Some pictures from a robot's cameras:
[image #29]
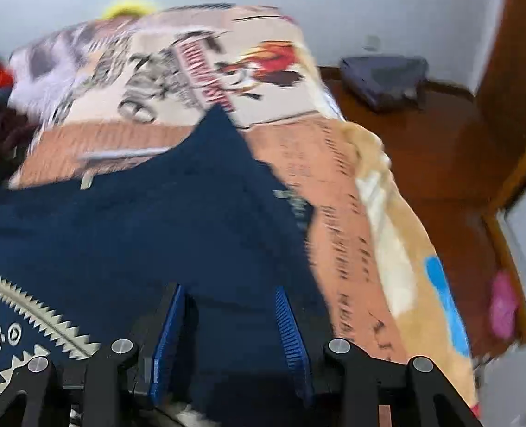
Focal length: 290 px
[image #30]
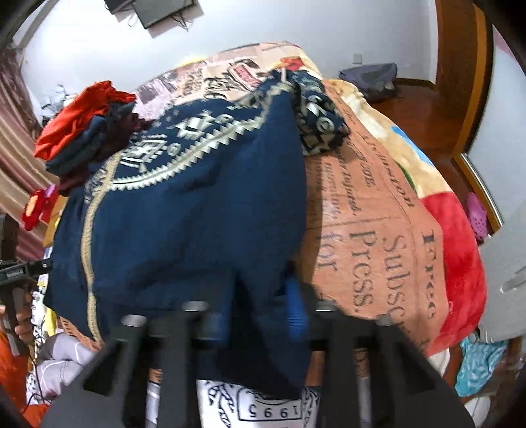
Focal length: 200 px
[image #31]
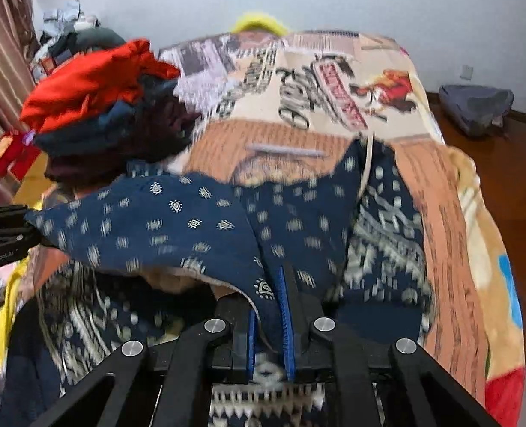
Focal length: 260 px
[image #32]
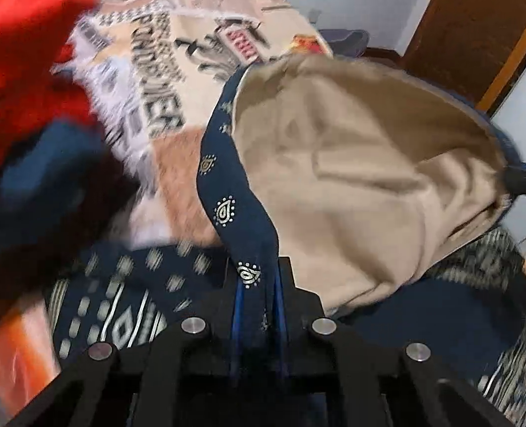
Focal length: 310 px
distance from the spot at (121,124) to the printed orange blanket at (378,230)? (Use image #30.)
about 52.6 cm
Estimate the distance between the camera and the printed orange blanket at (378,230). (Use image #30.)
about 11.7 cm
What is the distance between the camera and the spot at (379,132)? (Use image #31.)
about 43.9 cm
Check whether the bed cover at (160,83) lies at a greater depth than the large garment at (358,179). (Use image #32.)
yes
